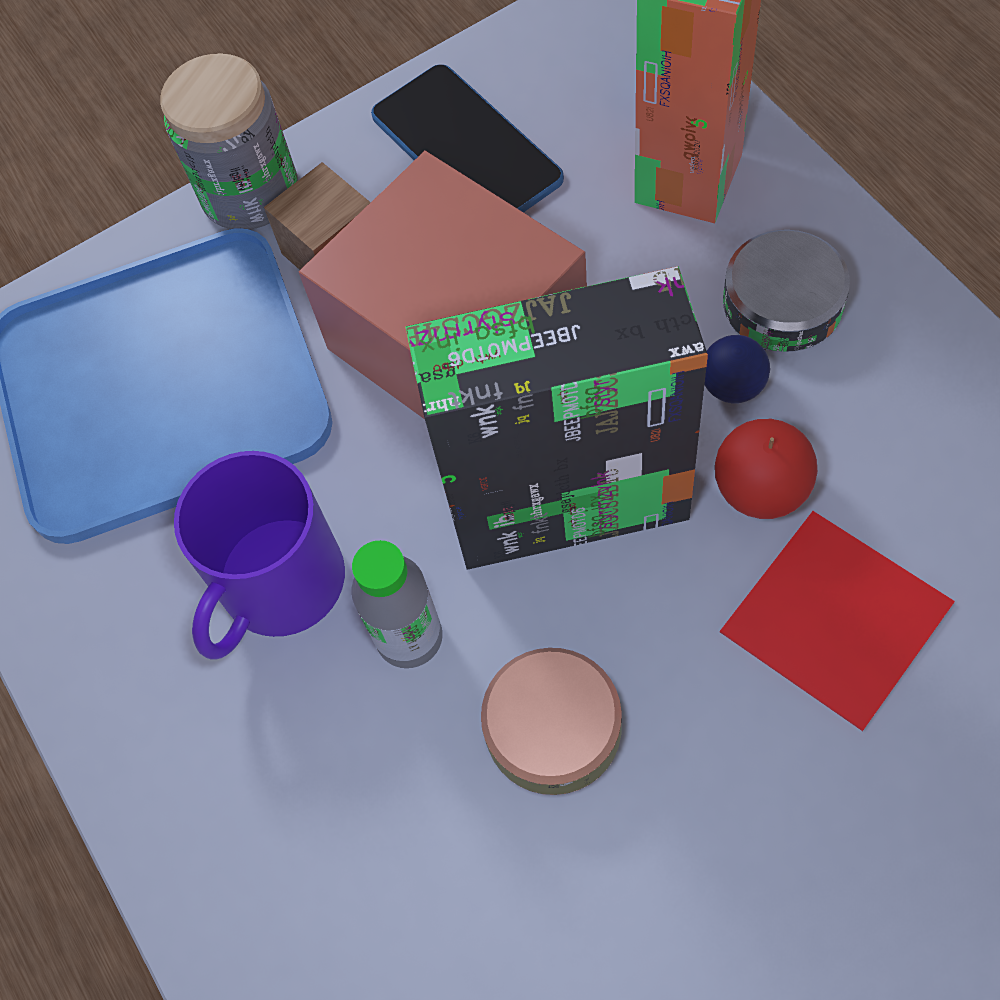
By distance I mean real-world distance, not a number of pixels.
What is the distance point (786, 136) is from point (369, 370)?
1.221ft

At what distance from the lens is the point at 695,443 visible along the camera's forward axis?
2.537 feet

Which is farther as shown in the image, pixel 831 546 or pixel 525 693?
pixel 831 546

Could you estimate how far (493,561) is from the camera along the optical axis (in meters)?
0.87

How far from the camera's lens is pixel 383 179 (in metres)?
1.02

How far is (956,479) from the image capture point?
868 mm

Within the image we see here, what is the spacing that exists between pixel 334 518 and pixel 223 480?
0.318ft

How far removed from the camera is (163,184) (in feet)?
7.25

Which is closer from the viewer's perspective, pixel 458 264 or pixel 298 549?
pixel 298 549

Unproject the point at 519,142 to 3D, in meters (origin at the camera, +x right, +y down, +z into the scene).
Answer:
(0.015, -0.276, 1.012)

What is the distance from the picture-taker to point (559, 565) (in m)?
0.87

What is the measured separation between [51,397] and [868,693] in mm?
604

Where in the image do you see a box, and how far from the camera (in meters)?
(564,414), 0.710 meters

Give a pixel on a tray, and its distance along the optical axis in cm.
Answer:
(153, 382), 95.1 cm

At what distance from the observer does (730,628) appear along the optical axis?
0.83m

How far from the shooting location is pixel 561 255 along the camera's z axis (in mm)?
855

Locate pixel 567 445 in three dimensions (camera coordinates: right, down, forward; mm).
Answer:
(38, -31, 743)

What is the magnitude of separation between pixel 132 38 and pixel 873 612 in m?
1.99

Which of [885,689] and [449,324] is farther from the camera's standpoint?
[885,689]
